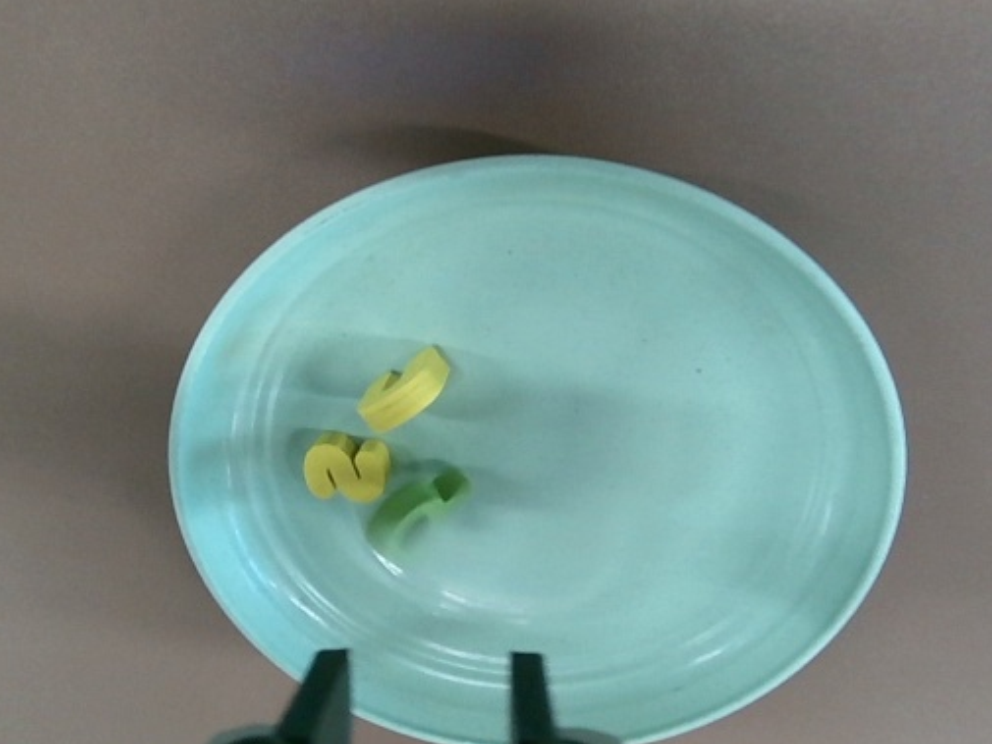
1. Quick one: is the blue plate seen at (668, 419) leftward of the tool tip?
no
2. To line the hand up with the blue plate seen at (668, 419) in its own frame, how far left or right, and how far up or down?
right by 6.4 centimetres and up by 5.4 centimetres
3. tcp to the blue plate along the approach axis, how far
5.9 centimetres
